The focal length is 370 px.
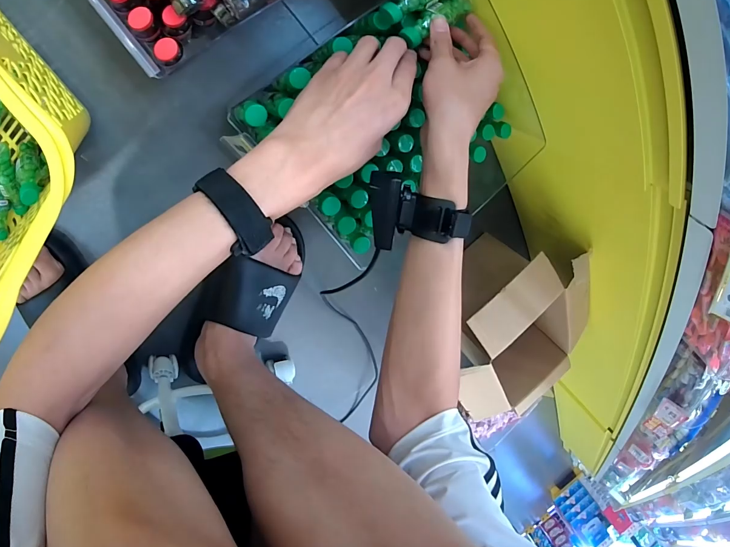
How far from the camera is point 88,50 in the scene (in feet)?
0.886

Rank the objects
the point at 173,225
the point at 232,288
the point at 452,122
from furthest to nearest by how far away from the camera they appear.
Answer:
the point at 232,288 > the point at 452,122 > the point at 173,225

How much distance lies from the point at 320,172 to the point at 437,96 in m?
0.120

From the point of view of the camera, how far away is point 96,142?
0.333 metres

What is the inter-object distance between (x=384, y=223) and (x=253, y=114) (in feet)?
0.512

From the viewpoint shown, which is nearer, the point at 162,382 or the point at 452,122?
the point at 452,122

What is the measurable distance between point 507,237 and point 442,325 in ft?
1.442

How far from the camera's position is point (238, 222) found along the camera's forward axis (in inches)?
9.00

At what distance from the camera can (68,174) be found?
14.6 centimetres

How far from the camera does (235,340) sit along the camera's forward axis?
1.338 ft

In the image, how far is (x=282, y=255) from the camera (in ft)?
1.520

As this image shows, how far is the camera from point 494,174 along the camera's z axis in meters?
0.456

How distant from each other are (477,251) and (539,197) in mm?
159

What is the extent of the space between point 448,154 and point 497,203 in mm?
407

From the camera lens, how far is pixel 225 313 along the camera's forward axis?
0.438m

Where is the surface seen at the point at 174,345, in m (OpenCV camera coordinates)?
(-0.283, 0.112, 0.501)

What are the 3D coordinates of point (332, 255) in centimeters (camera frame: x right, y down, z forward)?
(-4.8, -2.6, 54.2)

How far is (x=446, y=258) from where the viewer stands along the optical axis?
0.313 metres

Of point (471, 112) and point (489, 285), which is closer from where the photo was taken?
point (471, 112)

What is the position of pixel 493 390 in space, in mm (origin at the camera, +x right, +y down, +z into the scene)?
(217, 191, 568)

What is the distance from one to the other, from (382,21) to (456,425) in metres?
0.385

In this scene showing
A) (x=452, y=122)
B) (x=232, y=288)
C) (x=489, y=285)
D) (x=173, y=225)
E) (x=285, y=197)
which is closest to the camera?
(x=173, y=225)

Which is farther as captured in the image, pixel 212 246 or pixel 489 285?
pixel 489 285
